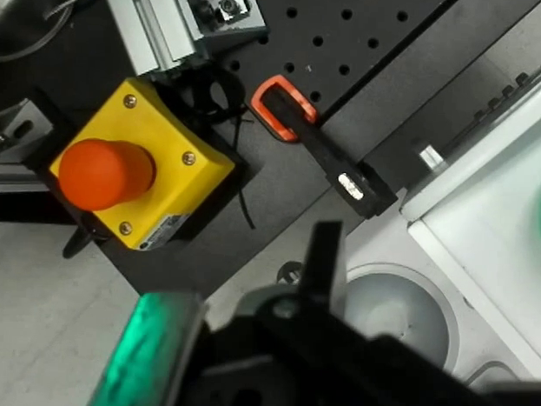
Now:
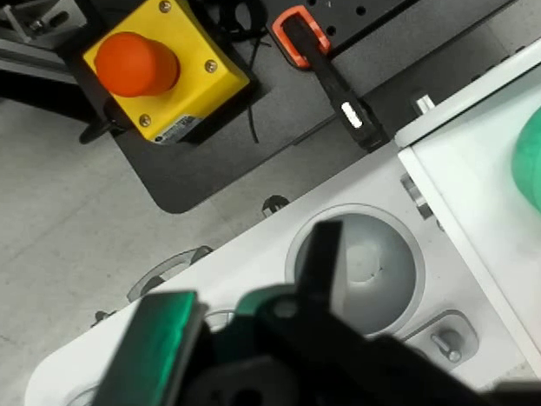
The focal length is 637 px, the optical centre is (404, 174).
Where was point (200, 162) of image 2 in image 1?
[194, 259]
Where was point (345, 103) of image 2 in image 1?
[341, 175]
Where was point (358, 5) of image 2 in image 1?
[340, 64]
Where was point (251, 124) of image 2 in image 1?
[244, 210]
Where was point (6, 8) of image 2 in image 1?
out of view
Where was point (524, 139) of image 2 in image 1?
out of view
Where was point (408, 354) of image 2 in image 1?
on the gripper
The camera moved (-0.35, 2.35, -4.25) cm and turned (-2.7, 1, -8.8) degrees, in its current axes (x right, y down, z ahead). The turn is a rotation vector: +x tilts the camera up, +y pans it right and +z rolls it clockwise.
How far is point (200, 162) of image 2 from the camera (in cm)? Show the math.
Same point in image 1: (194, 259)
Lens distortion: small
With the camera's turn undone = (194, 259) rotated by (2.7, -1, 8.8) degrees = (174, 195)
Parallax in y = 195 - 162 = 33 px
Pixels from centre = 195 - 174 = 21 px
Depth = (focal length * move down - pixels from centre * move ahead) / parallax = (637 * 2.35 - 21 * (-4.25)) / 33 = (1496.95 - (-89.25)) / 33 = 1586.2 / 33 = 48.1 cm
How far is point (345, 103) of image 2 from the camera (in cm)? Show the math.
Same point in image 1: (341, 175)
Lens distortion: small
With the camera's turn undone = (341, 175) rotated by (2.7, -1, 8.8) degrees = (333, 135)
Parallax in y = 135 - 103 = 32 px
Pixels from centre = 135 - 174 = -39 px
Depth = (focal length * move down - pixels from centre * move ahead) / parallax = (637 * 2.35 - (-39) * (-4.25)) / 32 = (1496.95 - 165.75) / 32 = 1331.2 / 32 = 41.6 cm
